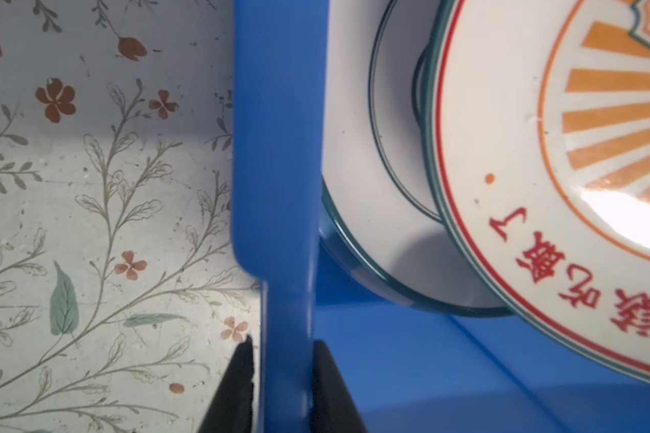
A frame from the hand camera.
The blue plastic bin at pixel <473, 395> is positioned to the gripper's right.
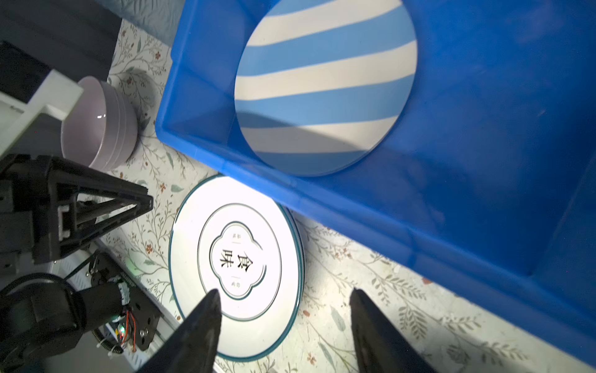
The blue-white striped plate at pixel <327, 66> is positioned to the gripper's right.
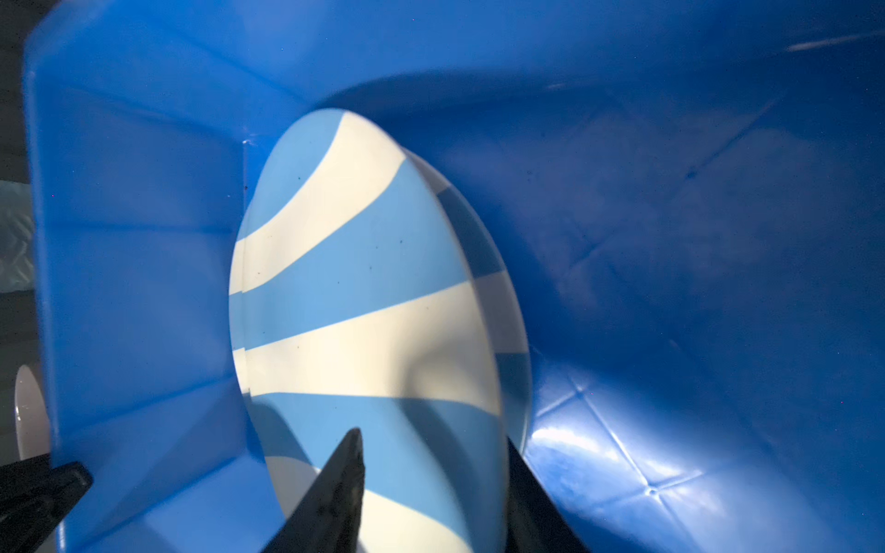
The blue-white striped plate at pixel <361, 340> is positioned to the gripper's left.
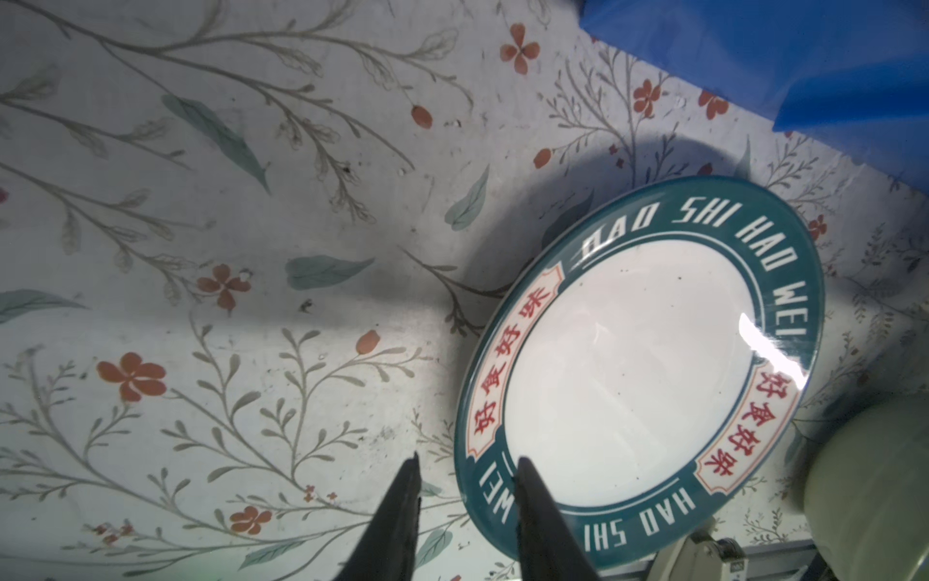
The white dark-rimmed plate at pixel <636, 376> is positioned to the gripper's right.
